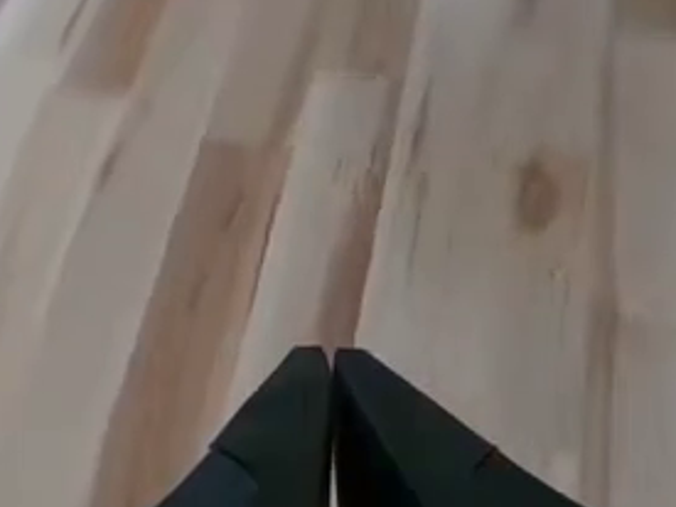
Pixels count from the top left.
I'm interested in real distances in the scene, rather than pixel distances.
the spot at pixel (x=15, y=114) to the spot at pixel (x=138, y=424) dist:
177 millimeters
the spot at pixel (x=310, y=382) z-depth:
94 millimeters
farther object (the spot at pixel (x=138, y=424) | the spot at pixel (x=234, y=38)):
The spot at pixel (x=234, y=38)
